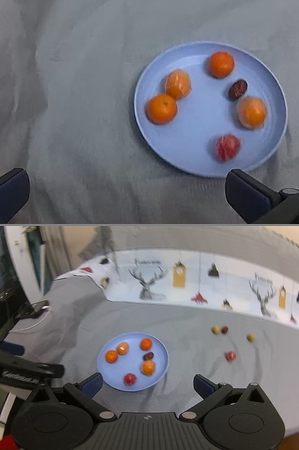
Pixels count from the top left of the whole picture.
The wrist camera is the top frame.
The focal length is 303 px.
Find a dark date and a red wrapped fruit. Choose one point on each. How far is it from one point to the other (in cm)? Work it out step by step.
Dark date: at (238, 89), depth ≈ 38.3 cm
Red wrapped fruit: at (227, 147), depth ≈ 33.3 cm
Gap across the image ≈ 7.6 cm
Depth gap = 38.3 - 33.3 = 5.0 cm
Distance = √(gap across the image² + depth gap²) = √(7.6² + 5.0²) = 9.1 cm
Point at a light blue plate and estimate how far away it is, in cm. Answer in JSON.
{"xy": [203, 164], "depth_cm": 34.6}
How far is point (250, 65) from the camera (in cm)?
40.1
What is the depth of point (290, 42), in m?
0.436
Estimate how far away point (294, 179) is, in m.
0.322
